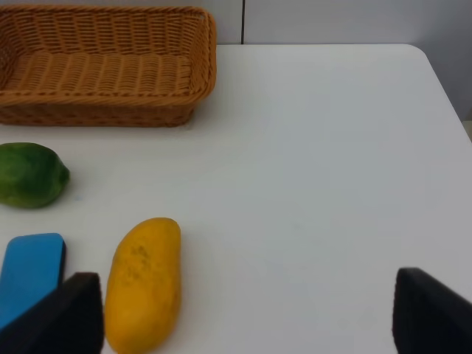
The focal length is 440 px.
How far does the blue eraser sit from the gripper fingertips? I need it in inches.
13.1 inches

